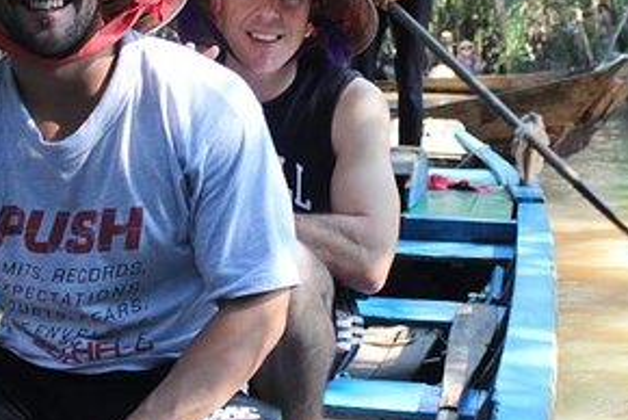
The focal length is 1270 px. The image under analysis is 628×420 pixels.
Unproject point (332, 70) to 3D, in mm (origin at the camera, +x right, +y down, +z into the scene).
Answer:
(36, -273, 2465)

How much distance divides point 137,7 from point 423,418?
971 millimetres

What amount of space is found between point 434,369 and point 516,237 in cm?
71

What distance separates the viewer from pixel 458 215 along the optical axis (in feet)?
13.4

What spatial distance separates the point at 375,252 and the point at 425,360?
95 centimetres

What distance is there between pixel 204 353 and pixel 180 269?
168mm

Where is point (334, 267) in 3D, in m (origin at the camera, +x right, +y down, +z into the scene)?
(0.04, 0.10, 2.31)

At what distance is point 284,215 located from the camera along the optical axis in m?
1.66

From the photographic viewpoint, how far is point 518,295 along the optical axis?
2.87m

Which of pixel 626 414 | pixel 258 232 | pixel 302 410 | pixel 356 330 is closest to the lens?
pixel 258 232

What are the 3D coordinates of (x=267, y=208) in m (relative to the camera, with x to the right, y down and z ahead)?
(-0.06, 0.00, 1.63)

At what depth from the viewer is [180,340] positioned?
173cm

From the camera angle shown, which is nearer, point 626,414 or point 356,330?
point 356,330

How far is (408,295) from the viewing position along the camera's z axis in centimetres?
397

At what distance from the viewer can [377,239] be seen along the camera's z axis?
2320mm

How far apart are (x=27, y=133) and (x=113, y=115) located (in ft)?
0.41

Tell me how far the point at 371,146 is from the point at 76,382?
832 millimetres

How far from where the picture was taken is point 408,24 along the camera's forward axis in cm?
464

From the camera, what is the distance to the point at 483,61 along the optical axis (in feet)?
62.9

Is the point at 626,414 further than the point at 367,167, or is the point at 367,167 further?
the point at 626,414

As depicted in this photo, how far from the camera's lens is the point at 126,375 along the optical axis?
67.7 inches

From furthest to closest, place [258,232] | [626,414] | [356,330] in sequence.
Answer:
[626,414] > [356,330] > [258,232]

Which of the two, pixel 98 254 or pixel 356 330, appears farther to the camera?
pixel 356 330
